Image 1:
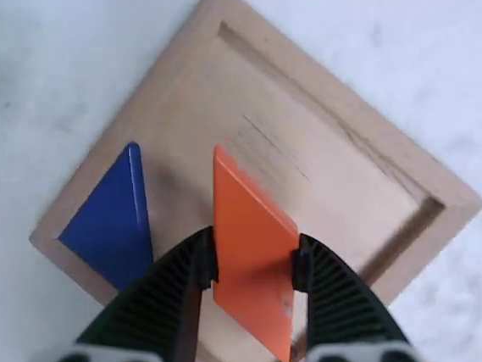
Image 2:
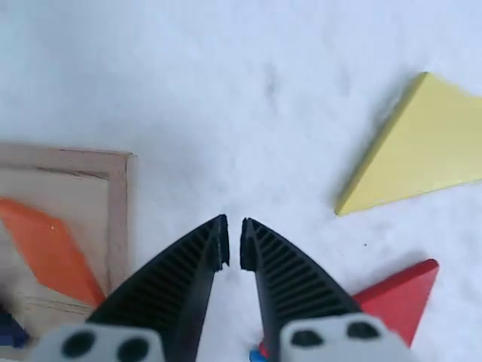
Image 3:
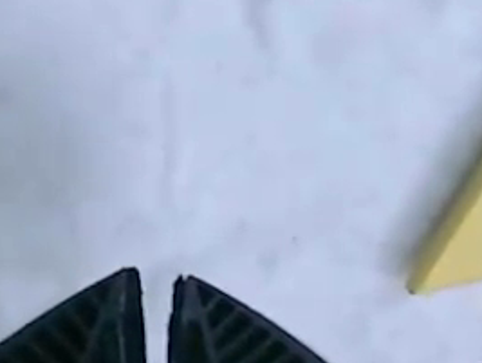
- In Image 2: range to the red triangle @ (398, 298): 0.159 meters
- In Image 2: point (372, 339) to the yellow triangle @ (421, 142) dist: 0.098 meters
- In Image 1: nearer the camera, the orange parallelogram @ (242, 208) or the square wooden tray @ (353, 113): the orange parallelogram
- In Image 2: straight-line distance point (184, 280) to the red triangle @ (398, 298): 0.111 meters
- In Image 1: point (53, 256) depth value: 0.152 meters
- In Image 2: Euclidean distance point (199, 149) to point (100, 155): 0.048 meters
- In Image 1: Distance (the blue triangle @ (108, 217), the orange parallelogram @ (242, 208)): 0.061 meters
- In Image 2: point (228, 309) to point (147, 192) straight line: 0.074 meters
